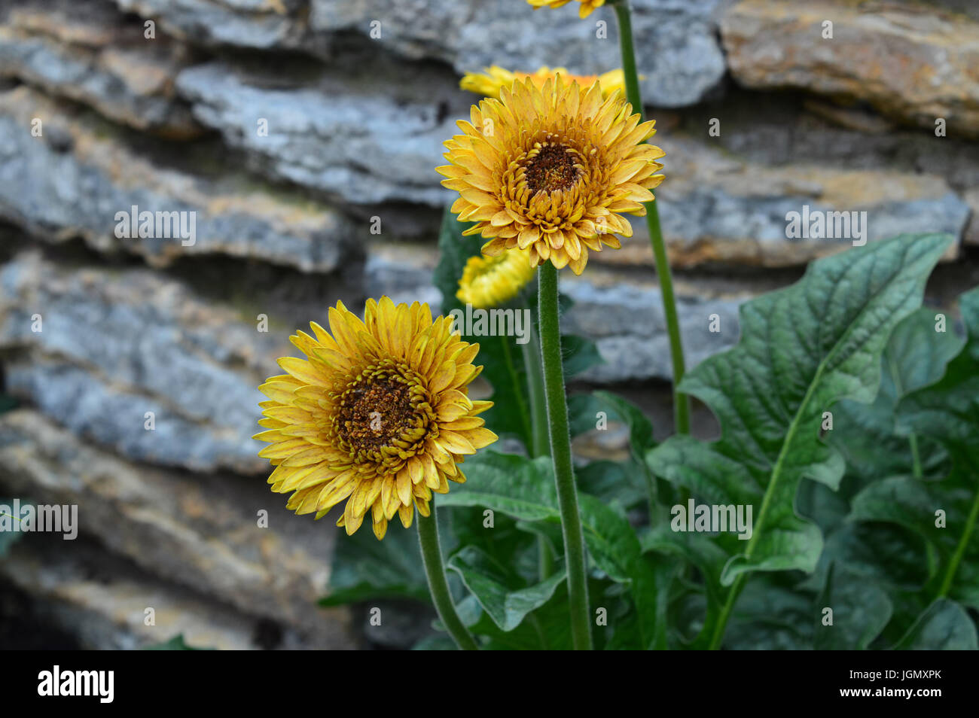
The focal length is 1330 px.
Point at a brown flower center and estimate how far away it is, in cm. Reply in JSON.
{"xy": [382, 414], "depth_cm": 46.1}
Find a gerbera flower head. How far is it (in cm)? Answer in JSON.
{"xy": [372, 414], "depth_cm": 46.1}
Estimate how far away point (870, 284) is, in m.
0.60
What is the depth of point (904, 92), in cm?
68.5
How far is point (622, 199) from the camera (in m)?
0.44
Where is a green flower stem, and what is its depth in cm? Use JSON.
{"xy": [564, 457], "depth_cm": 47.7}
